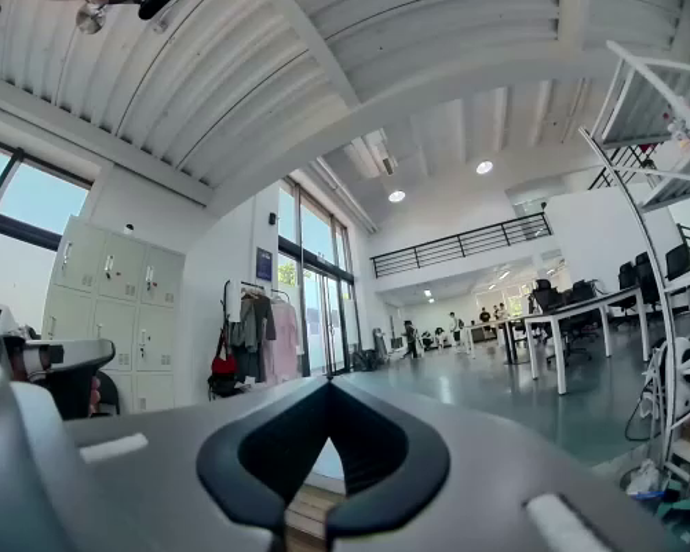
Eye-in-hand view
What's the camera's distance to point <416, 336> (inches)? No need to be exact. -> Roughly 261 inches.
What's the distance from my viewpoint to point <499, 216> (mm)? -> Close to 5606 millimeters.
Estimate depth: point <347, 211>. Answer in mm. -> Estimated at 6408 millimeters.
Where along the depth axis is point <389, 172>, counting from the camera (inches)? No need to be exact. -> Close to 195 inches.
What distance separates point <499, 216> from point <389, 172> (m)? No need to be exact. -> About 3.84 meters, straight-line.
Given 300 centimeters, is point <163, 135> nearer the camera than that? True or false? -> True
